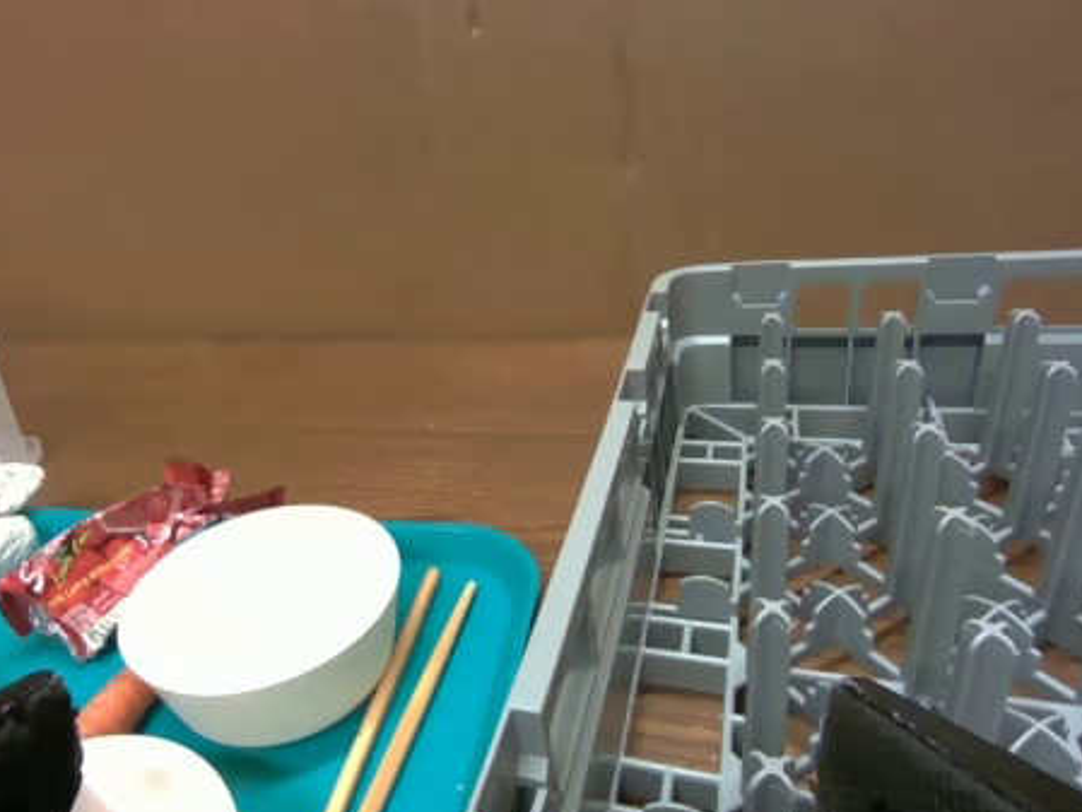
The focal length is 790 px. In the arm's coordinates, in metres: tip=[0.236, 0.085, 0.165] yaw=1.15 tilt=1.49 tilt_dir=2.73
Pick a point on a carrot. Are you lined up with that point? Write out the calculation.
Carrot: pixel (119, 707)
Where the gripper would land if it went straight down: below the picture
Offset right in the picture ≈ -0.164 m
Offset up in the picture ≈ 0.158 m
Picture right, in the arm's axes = (cos(yaw), sin(yaw)) = (cos(1.15), sin(1.15)) = (0.408, 0.913)
Picture up, in the arm's axes = (-sin(yaw), cos(yaw)) = (-0.913, 0.408)
Move = offset right × picture right + offset up × picture up = -0.164 × (0.408, 0.913) + 0.158 × (-0.913, 0.408) = (-0.211, -0.085) m
Goal = tip + move = (0.236, 0.085) + (-0.211, -0.085) = (0.025, 0.000) m
Distance to move = √((-0.211)² + (-0.085)²) = 0.227 m
Lined up (within 0.02 m)? 0.227 ≥ 0.02, so no
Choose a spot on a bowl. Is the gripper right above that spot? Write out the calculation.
Bowl: pixel (256, 622)
Where the gripper would land if it went straight down: below the picture
Offset right in the picture ≈ -0.104 m
Offset up in the picture ≈ 0.180 m
Picture right, in the arm's axes = (cos(yaw), sin(yaw)) = (cos(1.15), sin(1.15)) = (0.408, 0.913)
Picture up, in the arm's axes = (-sin(yaw), cos(yaw)) = (-0.913, 0.408)
Move = offset right × picture right + offset up × picture up = -0.104 × (0.408, 0.913) + 0.180 × (-0.913, 0.408) = (-0.207, -0.022) m
Goal = tip + move = (0.236, 0.085) + (-0.207, -0.022) = (0.029, 0.063) m
Distance to move = √((-0.207)² + (-0.022)²) = 0.208 m
Lined up (within 0.02 m)? 0.208 ≥ 0.02, so no
